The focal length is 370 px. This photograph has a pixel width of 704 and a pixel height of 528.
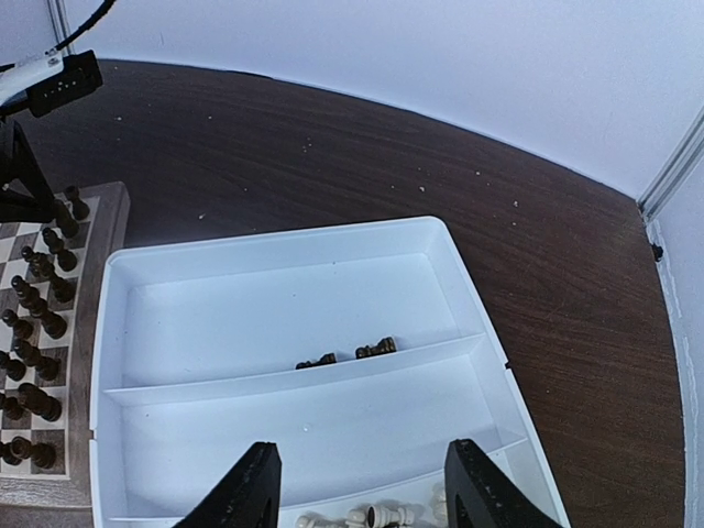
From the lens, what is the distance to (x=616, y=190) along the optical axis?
46.6cm

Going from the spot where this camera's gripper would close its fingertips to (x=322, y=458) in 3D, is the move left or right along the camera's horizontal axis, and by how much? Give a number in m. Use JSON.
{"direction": "left", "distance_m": 0.023}

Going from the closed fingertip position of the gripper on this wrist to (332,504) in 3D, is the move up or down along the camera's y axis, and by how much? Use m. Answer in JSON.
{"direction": "down", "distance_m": 0.094}

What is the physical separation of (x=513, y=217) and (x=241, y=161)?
30.3cm

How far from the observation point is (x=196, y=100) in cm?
45.6

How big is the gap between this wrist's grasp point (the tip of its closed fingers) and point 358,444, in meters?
0.146

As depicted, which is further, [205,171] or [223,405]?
[205,171]

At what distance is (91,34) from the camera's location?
0.543 metres

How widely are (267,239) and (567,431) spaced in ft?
0.912

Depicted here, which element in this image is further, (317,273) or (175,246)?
(317,273)

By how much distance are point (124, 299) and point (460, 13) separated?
49.0cm

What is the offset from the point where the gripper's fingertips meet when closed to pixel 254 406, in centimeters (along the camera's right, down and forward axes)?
(-7.0, 4.2, 13.6)

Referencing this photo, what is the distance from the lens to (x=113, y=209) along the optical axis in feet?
0.945

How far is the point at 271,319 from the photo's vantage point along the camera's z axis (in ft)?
0.887

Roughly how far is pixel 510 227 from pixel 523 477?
10.00 inches

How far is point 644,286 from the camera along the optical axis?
0.351 meters

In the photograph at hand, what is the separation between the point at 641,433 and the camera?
0.241 m

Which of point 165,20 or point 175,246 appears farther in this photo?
point 165,20

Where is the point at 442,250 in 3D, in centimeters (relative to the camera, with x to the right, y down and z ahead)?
(6.9, -0.9, 29.7)

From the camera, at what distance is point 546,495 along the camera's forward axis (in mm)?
179

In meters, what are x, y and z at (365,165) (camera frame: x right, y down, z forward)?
(0.009, -0.105, 0.402)

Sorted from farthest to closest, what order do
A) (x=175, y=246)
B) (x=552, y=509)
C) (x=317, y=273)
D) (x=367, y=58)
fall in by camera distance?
1. (x=367, y=58)
2. (x=317, y=273)
3. (x=175, y=246)
4. (x=552, y=509)

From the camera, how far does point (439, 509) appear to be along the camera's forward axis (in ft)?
0.621

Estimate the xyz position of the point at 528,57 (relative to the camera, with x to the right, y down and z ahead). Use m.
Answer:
(0.226, -0.269, 0.408)

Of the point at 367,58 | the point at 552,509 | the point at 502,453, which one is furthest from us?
the point at 367,58

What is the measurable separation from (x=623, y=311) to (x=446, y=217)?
22.0 centimetres

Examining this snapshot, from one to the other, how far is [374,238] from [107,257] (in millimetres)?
221
